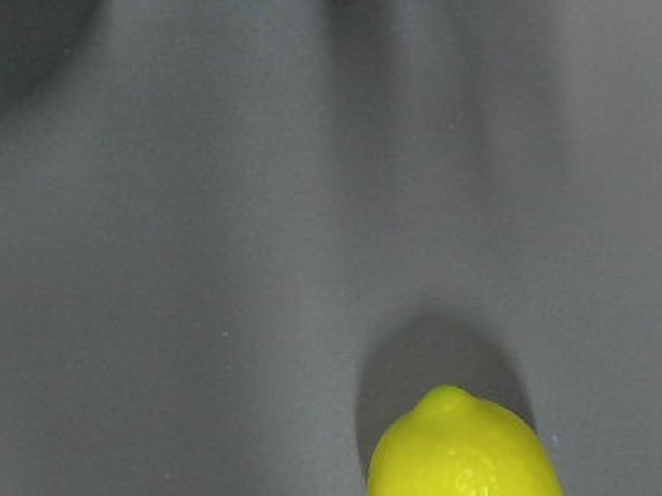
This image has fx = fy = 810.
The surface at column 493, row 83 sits 29.2 centimetres from the camera.
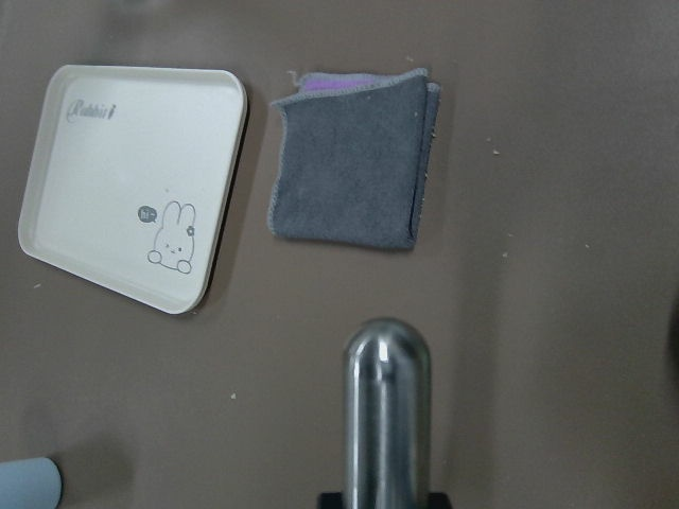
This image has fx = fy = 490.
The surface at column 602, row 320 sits 28.1 centimetres from the camera.
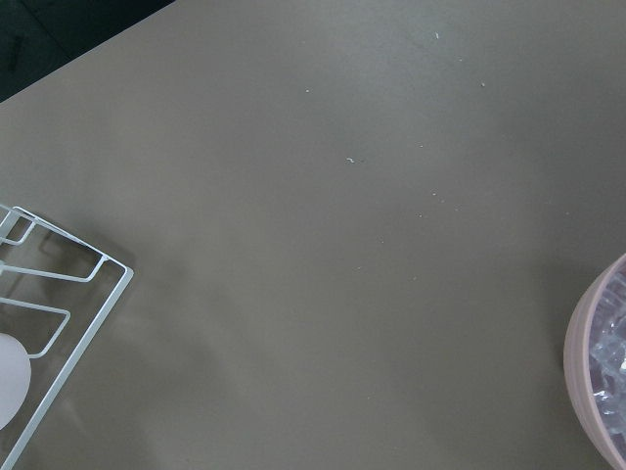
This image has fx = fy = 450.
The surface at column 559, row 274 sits 39.7 centimetres from the camera.
